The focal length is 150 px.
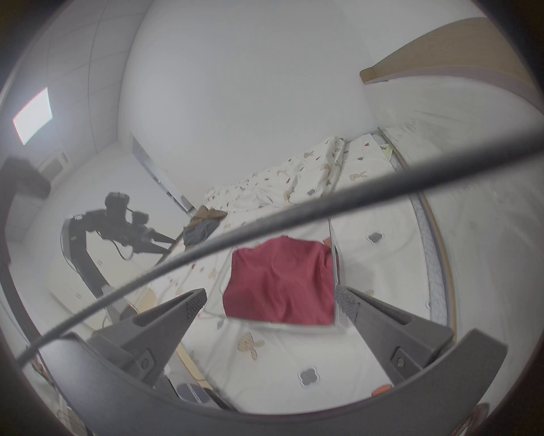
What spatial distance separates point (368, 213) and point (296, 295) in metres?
0.340

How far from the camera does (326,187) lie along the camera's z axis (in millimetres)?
603

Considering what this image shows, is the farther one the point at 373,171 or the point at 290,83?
the point at 290,83

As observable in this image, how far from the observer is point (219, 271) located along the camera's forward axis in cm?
66.2

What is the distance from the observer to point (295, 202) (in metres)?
0.641

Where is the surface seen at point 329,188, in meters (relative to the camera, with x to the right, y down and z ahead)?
(0.249, -0.130, 0.601)

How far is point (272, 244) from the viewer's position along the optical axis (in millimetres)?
362

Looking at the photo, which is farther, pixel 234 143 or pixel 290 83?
pixel 234 143

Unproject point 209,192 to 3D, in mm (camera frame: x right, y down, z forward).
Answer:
(-815, -352, 1835)

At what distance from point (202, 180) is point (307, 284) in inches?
82.93

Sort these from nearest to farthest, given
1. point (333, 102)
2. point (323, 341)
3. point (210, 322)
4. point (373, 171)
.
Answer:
point (323, 341) → point (210, 322) → point (373, 171) → point (333, 102)

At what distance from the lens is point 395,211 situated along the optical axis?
1.169ft

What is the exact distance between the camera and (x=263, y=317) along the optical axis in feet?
0.964

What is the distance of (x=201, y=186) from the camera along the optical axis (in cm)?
206.7

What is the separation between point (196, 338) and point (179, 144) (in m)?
2.074

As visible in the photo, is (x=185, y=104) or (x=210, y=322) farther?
(x=185, y=104)

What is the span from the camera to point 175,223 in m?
3.412

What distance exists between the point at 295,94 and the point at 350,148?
1.762ft

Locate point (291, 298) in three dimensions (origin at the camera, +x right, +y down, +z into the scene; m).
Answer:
(0.042, 0.163, 0.280)

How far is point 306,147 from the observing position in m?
1.082

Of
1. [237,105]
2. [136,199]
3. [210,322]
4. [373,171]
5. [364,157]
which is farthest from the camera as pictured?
[136,199]

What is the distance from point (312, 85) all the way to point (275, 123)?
15.74 inches

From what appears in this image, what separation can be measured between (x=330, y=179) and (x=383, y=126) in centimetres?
67.2
